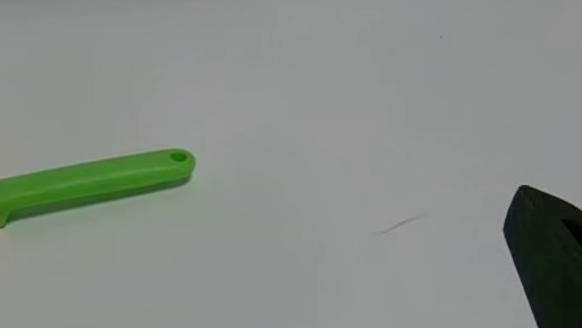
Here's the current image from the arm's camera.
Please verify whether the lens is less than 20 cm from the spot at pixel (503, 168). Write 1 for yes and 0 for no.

0

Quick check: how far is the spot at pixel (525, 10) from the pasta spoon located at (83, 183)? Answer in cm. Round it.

roughly 26 cm

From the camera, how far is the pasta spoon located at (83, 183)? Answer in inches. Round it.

roughly 11 in

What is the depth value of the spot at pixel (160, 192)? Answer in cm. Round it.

roughly 30 cm

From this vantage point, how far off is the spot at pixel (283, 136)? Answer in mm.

roughly 337 mm

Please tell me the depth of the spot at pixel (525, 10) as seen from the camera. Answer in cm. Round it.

roughly 43 cm

